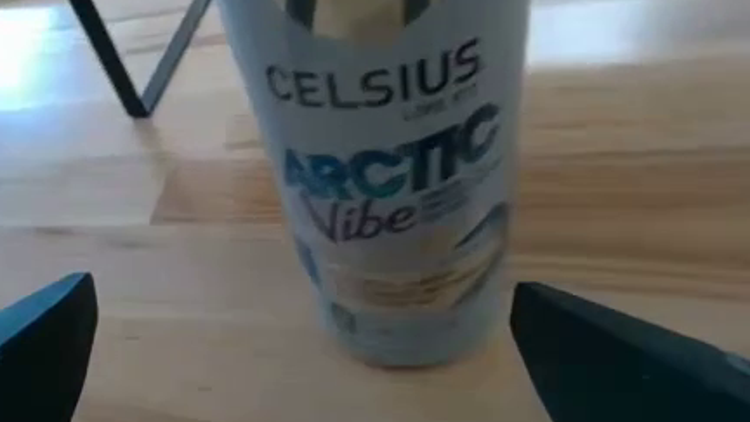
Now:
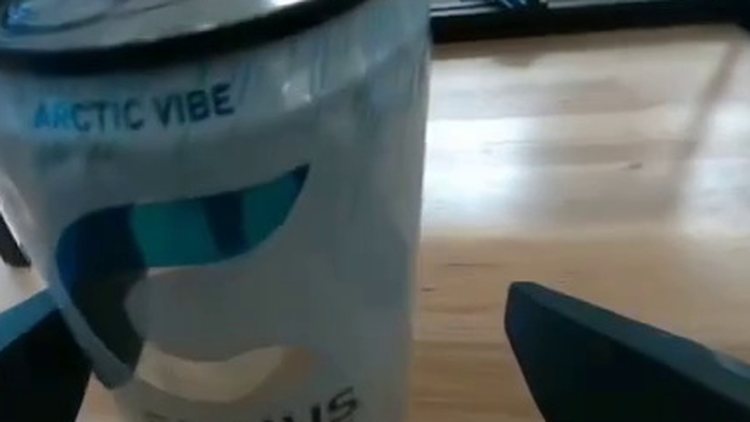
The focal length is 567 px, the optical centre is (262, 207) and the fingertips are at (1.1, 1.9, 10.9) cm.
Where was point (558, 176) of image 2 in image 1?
[686, 2]
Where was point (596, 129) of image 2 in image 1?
out of view
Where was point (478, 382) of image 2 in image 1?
[582, 185]
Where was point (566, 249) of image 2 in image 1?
[692, 68]
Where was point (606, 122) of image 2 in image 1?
out of view
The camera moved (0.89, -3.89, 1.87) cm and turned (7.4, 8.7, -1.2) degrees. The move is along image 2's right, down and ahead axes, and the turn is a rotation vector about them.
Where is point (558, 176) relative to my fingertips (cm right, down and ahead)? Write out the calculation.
In image 1: (686, 2)
Lens distortion: small
Without the rotation = (686, 2) rotated by (-7.4, -8.7, 1.2) degrees = (556, 103)
Disparity in y = 103 − 176 = -73 px
Pixels from centre = 103 − 207 = -104 px
Depth = (focal length × move down − pixels from centre × move ahead) / disparity = (567 × (-3.89) − (-104) × 1.87) / (-73) = (-2205.63 − (-194.48)) / (-73) = -2011.15 / (-73) = 27.6 cm
Right of the camera = (x − centre x) × depth / focal length = (558 − 262) × 27.6 / 567 = 14.4 cm
Down from the camera = (y − centre y) × depth / focal length = (176 − 207) × 27.6 / 567 = -1.5 cm
From the fingertips = (right, down, depth) − fingertips = (14.4, -1.5, 27.6) − (1.1, 1.9, 10.9) = (13.3, -3.4, 16.7) cm
Is that point where the fingertips would close? no
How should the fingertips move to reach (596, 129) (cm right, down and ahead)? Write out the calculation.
In image 1: out of view, so can't triangulate
Estimated depth ≈ 29.4 cm
Right of the camera ≈ 17.5 cm
Down from the camera ≈ -4.1 cm
From the fingertips = (right, down, depth) − fingertips = (17.5, -4.1, 29.4) − (1.1, 1.9, 10.9) = (16.4, -6.0, 18.5) cm
Is that point where the fingertips would close? no
